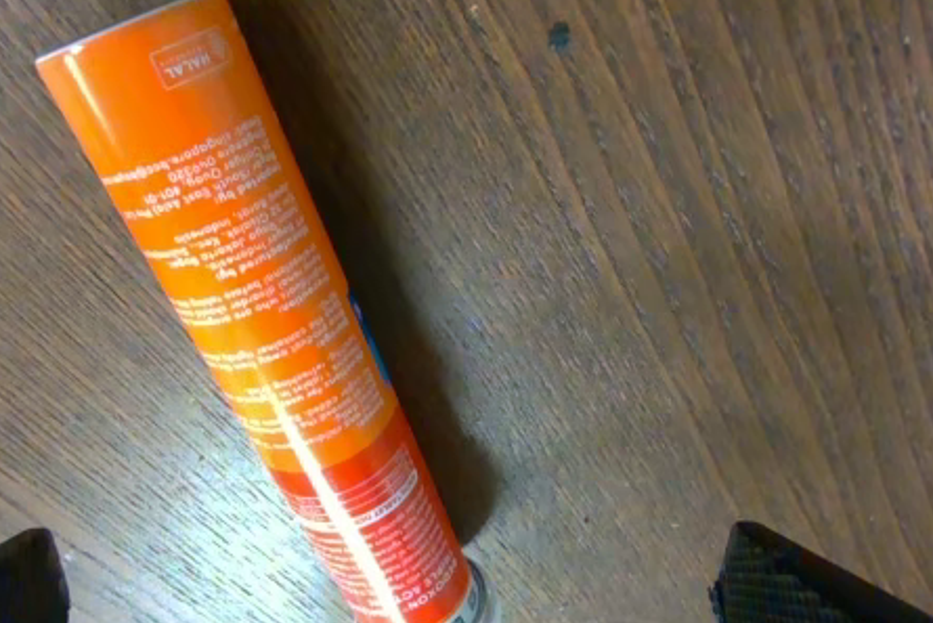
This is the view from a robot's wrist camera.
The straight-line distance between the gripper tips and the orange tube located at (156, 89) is 7cm.
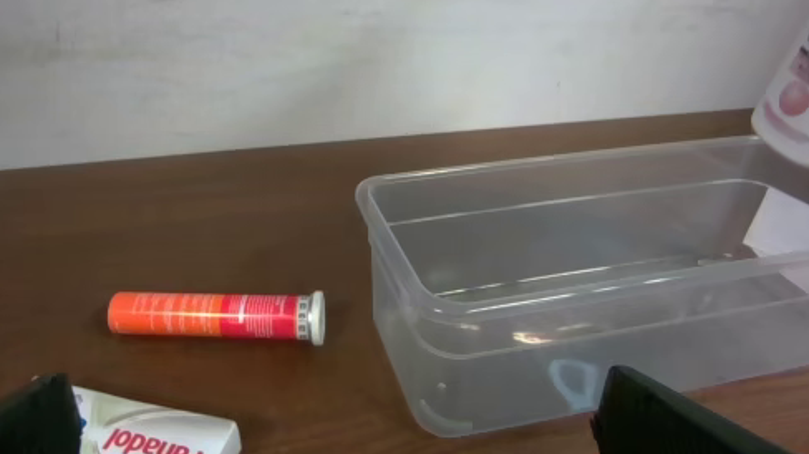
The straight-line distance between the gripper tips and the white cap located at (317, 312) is 24cm.
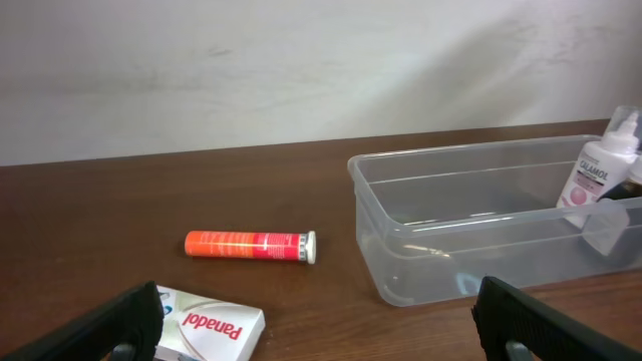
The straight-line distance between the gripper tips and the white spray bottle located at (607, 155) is 39cm.
